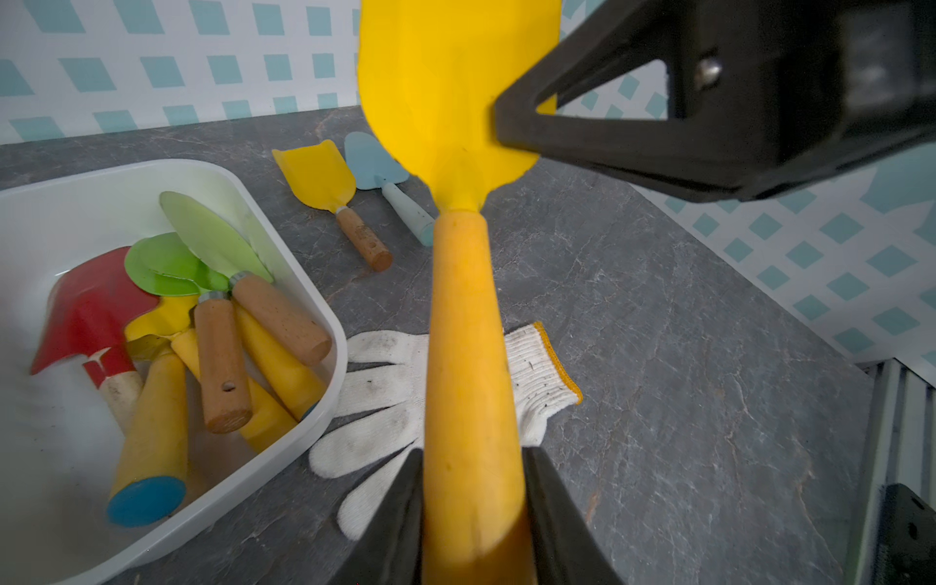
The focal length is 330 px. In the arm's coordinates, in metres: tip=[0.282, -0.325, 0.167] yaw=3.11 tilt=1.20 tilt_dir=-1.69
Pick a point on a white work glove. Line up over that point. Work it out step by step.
White work glove: pixel (385, 386)
Spot straight below the gripper: (472, 468)
Error right in the image ≈ -0.036 m
Error up in the image ≈ 0.083 m
Image right, in the arm's axes = (cos(yaw), sin(yaw)) = (cos(3.11), sin(3.11)) = (-1.000, 0.032)
Image up, in the arm's axes = (-sin(yaw), cos(yaw)) = (-0.032, -1.000)
Move = error right · image right + error up · image up = -0.036 · (-1.000, 0.032) + 0.083 · (-0.032, -1.000) = (0.033, -0.084) m
Goal = tip + move = (0.282, -0.325) + (0.033, -0.084) = (0.315, -0.409) m
Distance to move = √(0.033² + (-0.084)²) = 0.090 m
Lined up before moving (within 0.02 m)? 0.090 ≥ 0.02, so no
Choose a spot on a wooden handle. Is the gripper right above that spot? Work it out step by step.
Wooden handle: pixel (362, 236)
Spot straight below the gripper: (472, 468)
Error right in the image ≈ -0.079 m
Error up in the image ≈ 0.209 m
Image right, in the arm's axes = (cos(yaw), sin(yaw)) = (cos(3.11), sin(3.11)) = (-1.000, 0.032)
Image up, in the arm's axes = (-sin(yaw), cos(yaw)) = (-0.032, -1.000)
Move = error right · image right + error up · image up = -0.079 · (-1.000, 0.032) + 0.209 · (-0.032, -1.000) = (0.072, -0.212) m
Goal = tip + move = (0.282, -0.325) + (0.072, -0.212) = (0.354, -0.537) m
Distance to move = √(0.072² + (-0.212)²) = 0.224 m
Lined up (within 0.02 m)? 0.224 ≥ 0.02, so no
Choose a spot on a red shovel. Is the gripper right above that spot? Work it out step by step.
Red shovel: pixel (95, 299)
Spot straight below the gripper: (472, 468)
Error right in the image ≈ -0.228 m
Error up in the image ≈ 0.109 m
Image right, in the arm's axes = (cos(yaw), sin(yaw)) = (cos(3.11), sin(3.11)) = (-1.000, 0.032)
Image up, in the arm's axes = (-sin(yaw), cos(yaw)) = (-0.032, -1.000)
Move = error right · image right + error up · image up = -0.228 · (-1.000, 0.032) + 0.109 · (-0.032, -1.000) = (0.225, -0.116) m
Goal = tip + move = (0.282, -0.325) + (0.225, -0.116) = (0.507, -0.441) m
Distance to move = √(0.225² + (-0.116)²) = 0.253 m
Lined up (within 0.02 m)? 0.253 ≥ 0.02, so no
